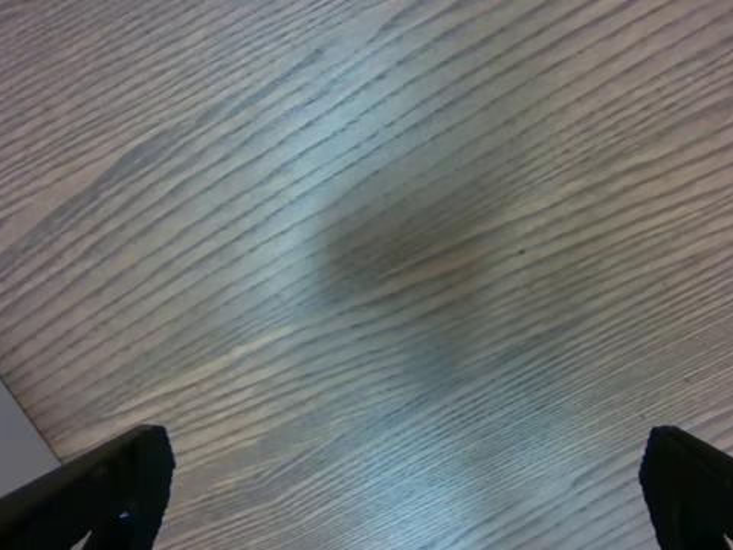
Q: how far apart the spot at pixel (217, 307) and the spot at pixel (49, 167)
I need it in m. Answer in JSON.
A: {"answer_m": 0.11}
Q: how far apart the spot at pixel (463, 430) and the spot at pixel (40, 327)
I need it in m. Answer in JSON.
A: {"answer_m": 0.25}
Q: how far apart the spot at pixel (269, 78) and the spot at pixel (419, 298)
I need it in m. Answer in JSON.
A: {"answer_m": 0.14}
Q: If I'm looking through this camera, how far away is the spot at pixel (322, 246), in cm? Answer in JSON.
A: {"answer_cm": 27}
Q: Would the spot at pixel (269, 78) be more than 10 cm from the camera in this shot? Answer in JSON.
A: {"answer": true}
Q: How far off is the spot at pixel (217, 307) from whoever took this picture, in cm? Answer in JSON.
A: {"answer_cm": 28}
